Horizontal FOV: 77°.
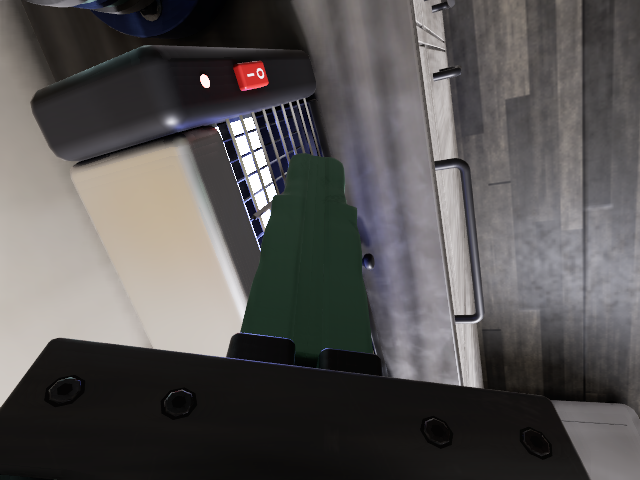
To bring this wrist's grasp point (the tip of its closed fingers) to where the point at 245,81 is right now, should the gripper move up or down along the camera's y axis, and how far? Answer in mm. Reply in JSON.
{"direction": "up", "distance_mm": 74}

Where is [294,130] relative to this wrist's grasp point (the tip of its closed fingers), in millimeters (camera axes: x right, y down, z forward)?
(-25, -87, 254)

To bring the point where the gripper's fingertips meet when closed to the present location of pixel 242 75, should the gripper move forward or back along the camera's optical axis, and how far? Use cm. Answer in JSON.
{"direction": "forward", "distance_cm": 8.8}

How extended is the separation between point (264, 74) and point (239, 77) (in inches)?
0.90

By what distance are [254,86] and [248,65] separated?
13mm

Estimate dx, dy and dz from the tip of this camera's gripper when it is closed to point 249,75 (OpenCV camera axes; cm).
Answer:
(-4.3, -7.9, 9.2)

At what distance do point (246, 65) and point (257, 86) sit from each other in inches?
0.58

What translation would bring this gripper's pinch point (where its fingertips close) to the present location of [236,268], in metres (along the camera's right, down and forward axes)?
(-0.047, 0.044, 0.071)

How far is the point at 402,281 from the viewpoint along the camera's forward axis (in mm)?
461

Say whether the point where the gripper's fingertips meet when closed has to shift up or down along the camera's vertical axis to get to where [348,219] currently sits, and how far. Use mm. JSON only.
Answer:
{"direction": "down", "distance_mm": 21}

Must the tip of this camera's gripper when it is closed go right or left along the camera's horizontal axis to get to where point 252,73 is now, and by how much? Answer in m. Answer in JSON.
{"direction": "left", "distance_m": 0.042}

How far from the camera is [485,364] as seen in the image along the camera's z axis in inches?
61.17

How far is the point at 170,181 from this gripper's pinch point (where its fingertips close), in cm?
9.6

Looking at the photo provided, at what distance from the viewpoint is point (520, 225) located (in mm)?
1306

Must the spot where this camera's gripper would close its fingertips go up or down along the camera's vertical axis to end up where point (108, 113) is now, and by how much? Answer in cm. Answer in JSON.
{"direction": "up", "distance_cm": 3.9}

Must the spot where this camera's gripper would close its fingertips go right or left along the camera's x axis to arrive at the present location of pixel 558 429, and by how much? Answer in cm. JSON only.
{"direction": "right", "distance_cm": 3.9}

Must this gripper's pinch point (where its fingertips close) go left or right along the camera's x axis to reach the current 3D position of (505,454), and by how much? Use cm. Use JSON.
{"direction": "right", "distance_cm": 2.8}

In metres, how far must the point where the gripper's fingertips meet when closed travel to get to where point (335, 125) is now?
0.264

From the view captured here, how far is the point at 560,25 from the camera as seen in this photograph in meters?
1.069

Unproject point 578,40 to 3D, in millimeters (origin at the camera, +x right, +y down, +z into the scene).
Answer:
(689, -532, 1070)
